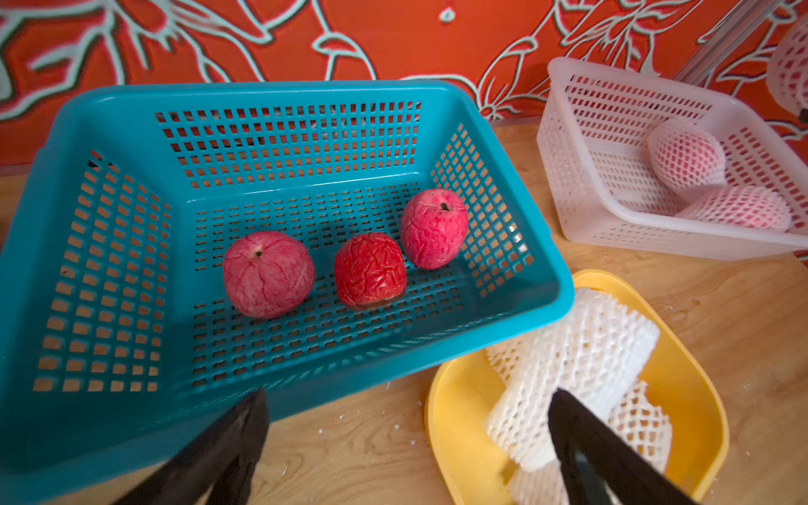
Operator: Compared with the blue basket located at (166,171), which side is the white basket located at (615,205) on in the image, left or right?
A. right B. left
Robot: A. right
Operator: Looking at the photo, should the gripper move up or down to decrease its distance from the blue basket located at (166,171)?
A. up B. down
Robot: A. up
